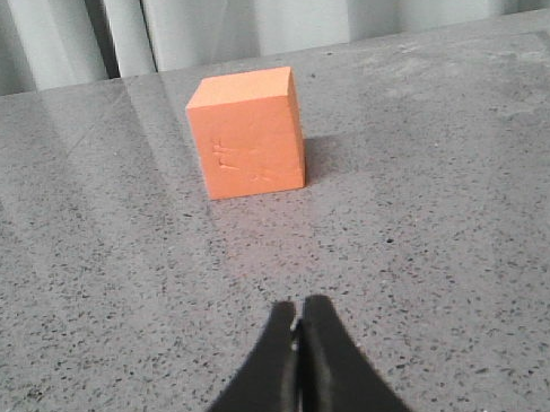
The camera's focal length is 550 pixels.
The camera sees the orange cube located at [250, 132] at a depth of 0.323 metres.
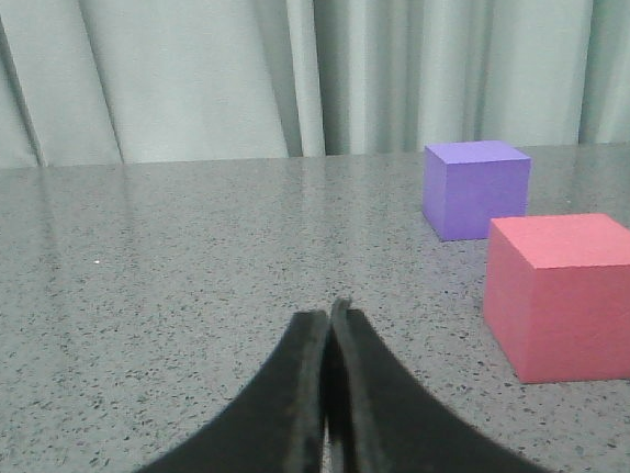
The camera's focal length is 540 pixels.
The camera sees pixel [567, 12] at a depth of 0.582 metres.
